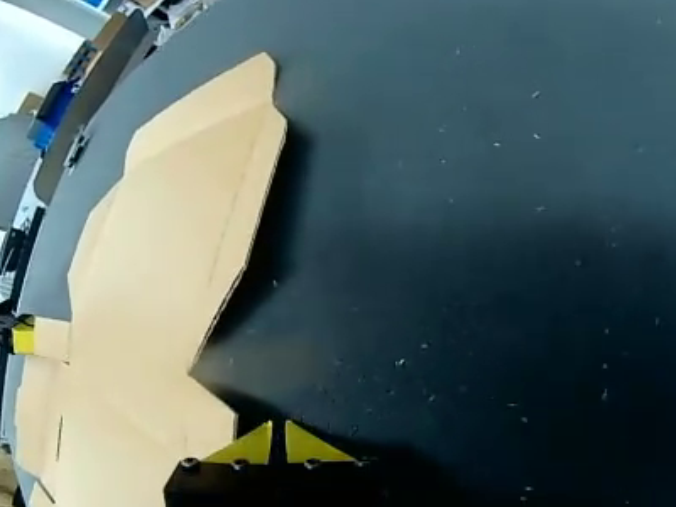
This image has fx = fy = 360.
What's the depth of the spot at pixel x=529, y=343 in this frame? 7.4 centimeters
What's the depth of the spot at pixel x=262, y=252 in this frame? 13.4 centimeters
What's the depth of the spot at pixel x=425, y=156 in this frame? 10.9 centimeters
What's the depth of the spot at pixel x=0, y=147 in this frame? 183.2 centimeters
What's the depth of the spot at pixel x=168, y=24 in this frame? 244.1 centimeters
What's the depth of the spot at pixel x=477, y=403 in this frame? 7.5 centimeters
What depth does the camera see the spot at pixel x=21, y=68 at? 193.6 centimeters
